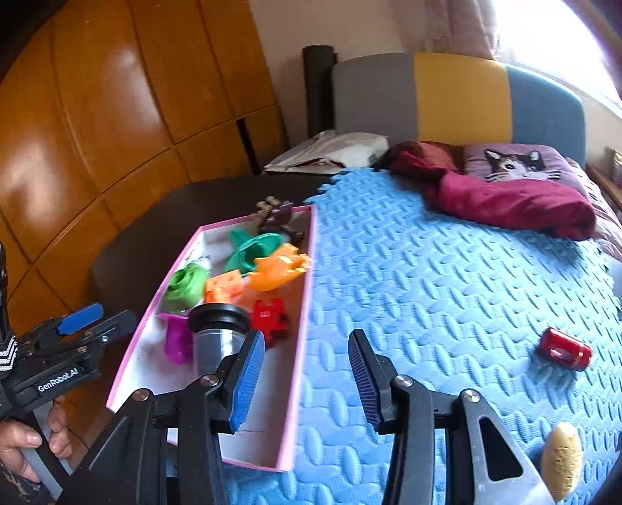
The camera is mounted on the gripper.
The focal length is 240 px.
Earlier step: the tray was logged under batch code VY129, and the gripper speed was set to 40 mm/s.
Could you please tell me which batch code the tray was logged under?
The tray was logged under batch code VY129.

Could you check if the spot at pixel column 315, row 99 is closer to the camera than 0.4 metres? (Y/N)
N

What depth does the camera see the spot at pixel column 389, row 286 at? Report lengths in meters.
It's about 0.228 metres away.

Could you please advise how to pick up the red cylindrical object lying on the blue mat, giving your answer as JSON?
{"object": "red cylindrical object", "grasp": "close the jaws across its curved sides near the middle", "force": "gentle but firm", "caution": "it may roll, so align the jaws before closing"}

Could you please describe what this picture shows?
A blue textured foam mat lies on a bed with a multicoloured headboard, beside a pink-edged white tray of colourful plastic items, with black gripper jaws in the foreground and part of a hand at the left.

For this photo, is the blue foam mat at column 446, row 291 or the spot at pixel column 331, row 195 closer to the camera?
The blue foam mat at column 446, row 291, by the look of it.

